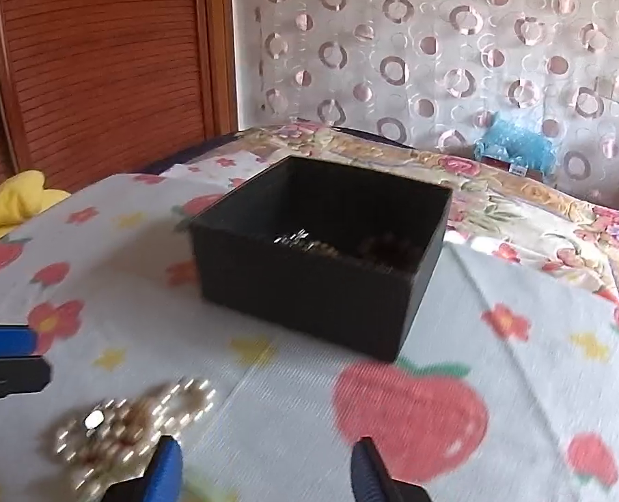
[request] Looking at this photo, is point (546, 65) farther from the camera than point (29, 210)?
[reply] Yep.
[request] What distance is point (610, 198) from the camera at? (in feet) Digits only.
[reply] 5.4
[request] How far does the camera sit from point (497, 152)? (in feet) Digits only.
[reply] 5.8
[request] How long would a straight line from point (610, 198) to point (380, 389) be? (in feet) Digits only.
[reply] 6.7
[request] What's the camera's distance to point (527, 285)? (in feet) Digits only.
[reply] 0.9
[request] Find the depth of point (380, 389). (in feet) Digits only.
[reply] 0.7
[request] Along the viewing direction, how far away is point (292, 24)? (in feet) Digits only.
[reply] 6.6
